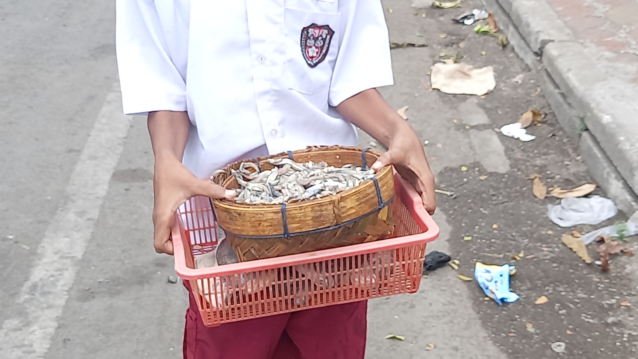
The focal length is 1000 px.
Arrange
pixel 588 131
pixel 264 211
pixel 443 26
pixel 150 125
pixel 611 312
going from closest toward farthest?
pixel 264 211 < pixel 150 125 < pixel 611 312 < pixel 588 131 < pixel 443 26

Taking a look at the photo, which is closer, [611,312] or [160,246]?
[160,246]

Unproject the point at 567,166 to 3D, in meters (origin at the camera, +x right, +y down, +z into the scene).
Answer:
(0.99, -0.05, 4.04)

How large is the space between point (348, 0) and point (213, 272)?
0.62 metres

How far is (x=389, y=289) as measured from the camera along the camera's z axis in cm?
170

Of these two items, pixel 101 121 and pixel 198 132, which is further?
pixel 101 121

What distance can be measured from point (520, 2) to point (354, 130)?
3.52 meters

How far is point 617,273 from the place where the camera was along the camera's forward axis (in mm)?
3295

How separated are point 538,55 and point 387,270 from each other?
3.36 m

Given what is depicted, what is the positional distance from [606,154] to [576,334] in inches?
41.1

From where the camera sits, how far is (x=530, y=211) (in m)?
3.73

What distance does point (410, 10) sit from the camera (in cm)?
598

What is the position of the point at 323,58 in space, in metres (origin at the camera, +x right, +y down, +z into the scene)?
(0.01, -0.23, 1.92)

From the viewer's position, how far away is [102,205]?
3722 millimetres

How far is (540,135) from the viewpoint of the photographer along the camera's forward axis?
434 centimetres

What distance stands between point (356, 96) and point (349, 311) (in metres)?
0.43

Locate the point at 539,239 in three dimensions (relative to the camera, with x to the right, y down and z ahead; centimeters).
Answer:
(77, 21, 354)

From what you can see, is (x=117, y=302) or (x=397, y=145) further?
(x=117, y=302)

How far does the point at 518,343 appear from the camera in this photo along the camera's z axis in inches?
118

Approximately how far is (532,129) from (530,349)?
1.65 m

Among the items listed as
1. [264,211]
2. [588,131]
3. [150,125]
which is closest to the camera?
[264,211]

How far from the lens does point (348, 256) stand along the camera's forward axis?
5.46 ft

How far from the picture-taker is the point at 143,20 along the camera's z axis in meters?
1.84
